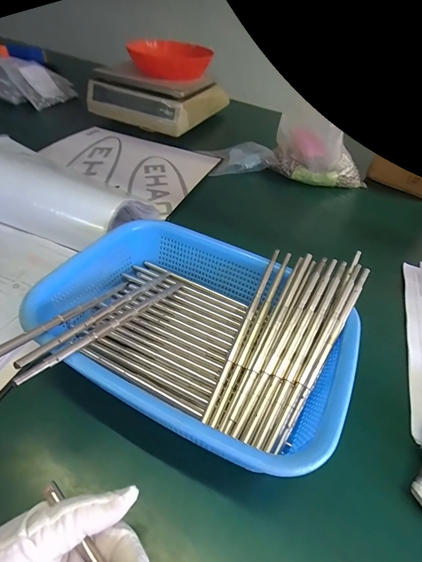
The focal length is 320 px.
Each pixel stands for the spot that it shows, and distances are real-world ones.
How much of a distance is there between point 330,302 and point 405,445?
0.15 m

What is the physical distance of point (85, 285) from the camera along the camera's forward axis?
35.0 cm

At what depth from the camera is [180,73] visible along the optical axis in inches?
32.80

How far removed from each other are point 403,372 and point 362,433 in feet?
0.33

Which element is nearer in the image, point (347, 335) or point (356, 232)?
point (347, 335)

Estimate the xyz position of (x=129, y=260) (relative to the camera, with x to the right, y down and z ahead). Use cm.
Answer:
(-10.5, -2.7, 40.5)

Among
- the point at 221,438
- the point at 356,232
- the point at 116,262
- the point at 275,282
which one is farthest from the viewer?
the point at 356,232

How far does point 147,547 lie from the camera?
27.4 cm

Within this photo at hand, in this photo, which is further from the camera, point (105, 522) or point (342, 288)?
point (342, 288)

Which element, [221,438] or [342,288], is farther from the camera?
[342,288]

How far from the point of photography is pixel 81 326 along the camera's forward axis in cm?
27.3

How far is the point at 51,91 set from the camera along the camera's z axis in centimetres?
95.8

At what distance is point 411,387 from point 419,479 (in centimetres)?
10.0

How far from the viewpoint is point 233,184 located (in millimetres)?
667

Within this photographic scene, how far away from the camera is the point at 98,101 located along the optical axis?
77.9 cm

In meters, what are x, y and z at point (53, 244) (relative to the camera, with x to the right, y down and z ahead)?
(-0.216, -0.050, 0.434)

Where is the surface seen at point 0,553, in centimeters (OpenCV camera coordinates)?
(-10.7, 13.9, 16.1)

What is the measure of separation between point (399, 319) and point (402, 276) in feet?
0.31

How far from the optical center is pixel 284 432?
268 mm

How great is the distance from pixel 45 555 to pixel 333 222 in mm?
711

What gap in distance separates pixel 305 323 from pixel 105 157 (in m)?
0.56

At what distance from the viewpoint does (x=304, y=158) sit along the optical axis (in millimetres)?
637

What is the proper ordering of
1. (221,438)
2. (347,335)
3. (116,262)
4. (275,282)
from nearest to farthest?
(221,438)
(347,335)
(275,282)
(116,262)
